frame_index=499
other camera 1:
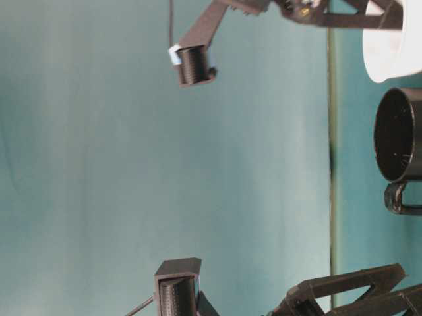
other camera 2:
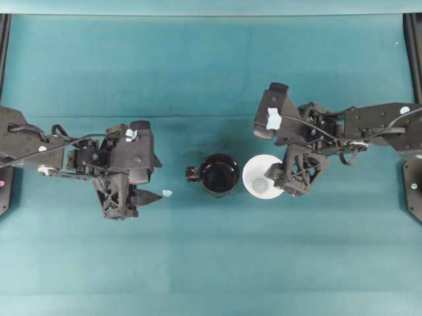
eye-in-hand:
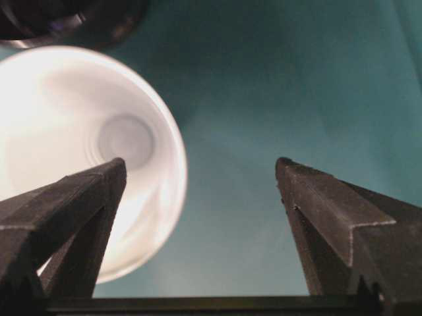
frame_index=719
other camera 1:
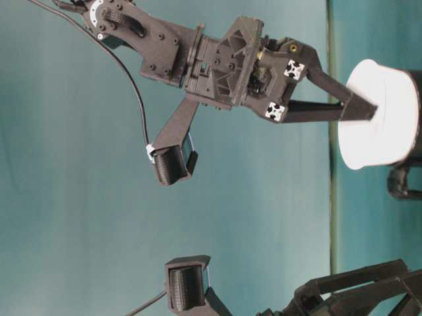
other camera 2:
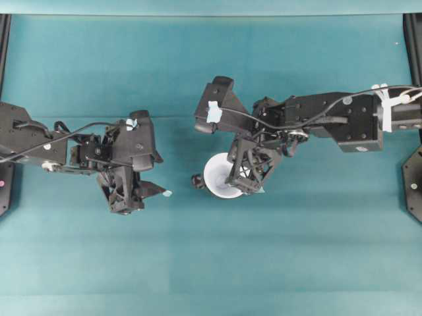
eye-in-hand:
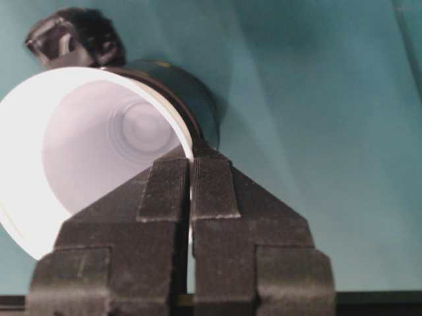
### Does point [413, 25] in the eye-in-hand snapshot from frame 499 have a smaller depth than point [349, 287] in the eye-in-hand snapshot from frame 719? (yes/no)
Yes

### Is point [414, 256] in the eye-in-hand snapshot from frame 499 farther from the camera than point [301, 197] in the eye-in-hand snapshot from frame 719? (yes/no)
No

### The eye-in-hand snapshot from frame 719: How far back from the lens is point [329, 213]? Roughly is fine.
247 mm

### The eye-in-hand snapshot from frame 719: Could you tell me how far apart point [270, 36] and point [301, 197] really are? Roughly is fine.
91 mm

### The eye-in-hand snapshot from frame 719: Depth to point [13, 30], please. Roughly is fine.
231 mm

